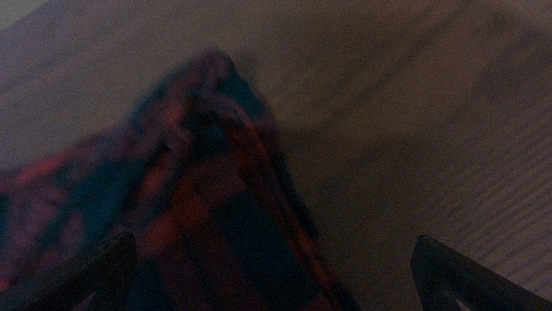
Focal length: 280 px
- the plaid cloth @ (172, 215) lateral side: left
